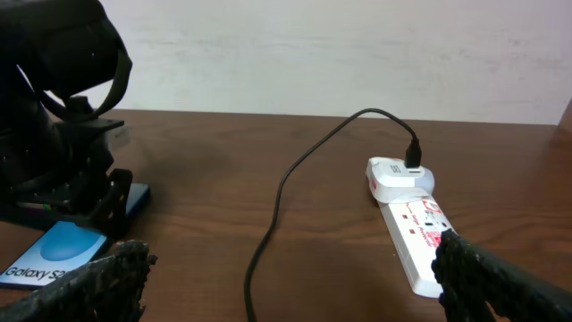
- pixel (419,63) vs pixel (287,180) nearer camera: Pixel (287,180)
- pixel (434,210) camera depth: 324 mm
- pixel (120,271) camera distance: 81 mm
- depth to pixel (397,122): 587 mm
